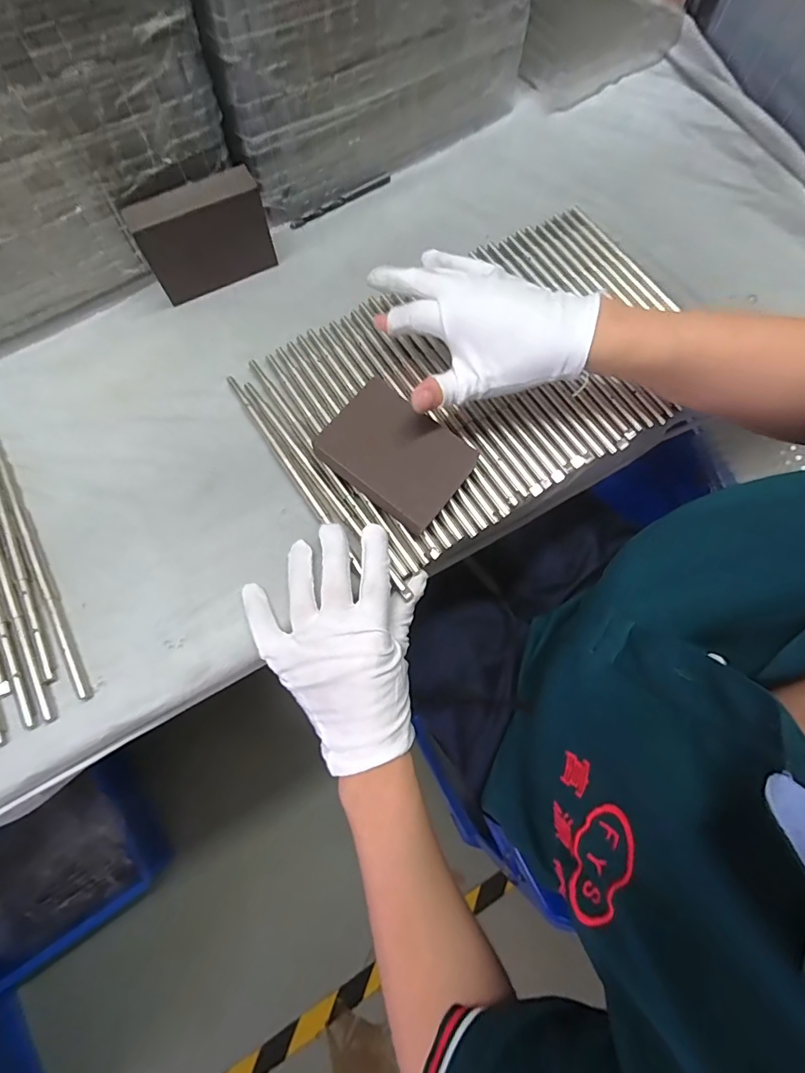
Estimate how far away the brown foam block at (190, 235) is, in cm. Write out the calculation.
Endpoints: (144, 258), (265, 212)
Actual span ≈ 10.2 cm
Span in the image = sqrt((265 - 144)^2 + (258 - 212)^2) = 129 px
Focal length ≈ 460 px
Depth = focal length * actual span / span in the image = 460 * 10.2 / 129 = 36.4 cm
